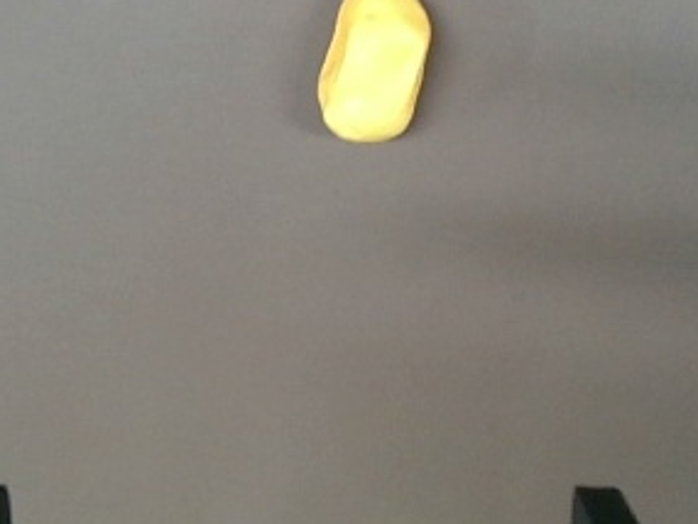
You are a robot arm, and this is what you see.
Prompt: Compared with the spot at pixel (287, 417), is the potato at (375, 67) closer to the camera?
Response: yes

